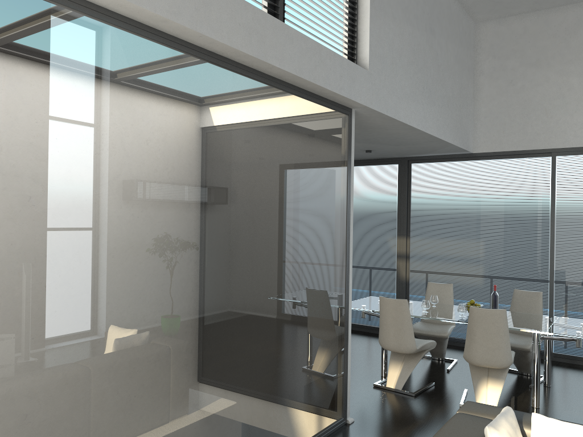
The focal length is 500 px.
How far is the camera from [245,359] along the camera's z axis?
3.20 m

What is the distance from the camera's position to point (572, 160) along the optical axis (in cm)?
632

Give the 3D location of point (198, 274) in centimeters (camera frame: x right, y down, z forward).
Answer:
(-52, 32, 284)

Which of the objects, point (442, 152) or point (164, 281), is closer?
point (164, 281)

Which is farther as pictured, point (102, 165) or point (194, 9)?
point (194, 9)

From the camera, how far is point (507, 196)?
677cm

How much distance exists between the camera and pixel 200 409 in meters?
2.87

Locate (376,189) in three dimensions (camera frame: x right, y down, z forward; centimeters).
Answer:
(131, -45, 783)

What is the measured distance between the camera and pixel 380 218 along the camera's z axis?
7.79 metres

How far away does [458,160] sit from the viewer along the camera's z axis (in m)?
7.14

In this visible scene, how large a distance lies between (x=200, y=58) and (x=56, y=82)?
910mm

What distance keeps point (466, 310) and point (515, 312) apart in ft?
3.08

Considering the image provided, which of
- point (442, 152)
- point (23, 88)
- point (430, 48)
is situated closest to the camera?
point (23, 88)

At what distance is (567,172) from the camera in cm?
635

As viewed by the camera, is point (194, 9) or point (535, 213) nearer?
point (194, 9)

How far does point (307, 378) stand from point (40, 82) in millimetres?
2734

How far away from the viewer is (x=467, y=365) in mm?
6156

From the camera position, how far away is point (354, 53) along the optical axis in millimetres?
4268

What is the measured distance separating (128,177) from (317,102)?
1.86 m

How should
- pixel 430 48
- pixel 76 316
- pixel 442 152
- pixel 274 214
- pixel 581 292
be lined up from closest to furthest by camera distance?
1. pixel 76 316
2. pixel 274 214
3. pixel 430 48
4. pixel 581 292
5. pixel 442 152

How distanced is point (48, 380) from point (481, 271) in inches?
238

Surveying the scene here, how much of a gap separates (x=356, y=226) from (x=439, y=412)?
149 inches

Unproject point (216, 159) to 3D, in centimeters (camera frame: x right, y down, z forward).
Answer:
(-44, -35, 295)
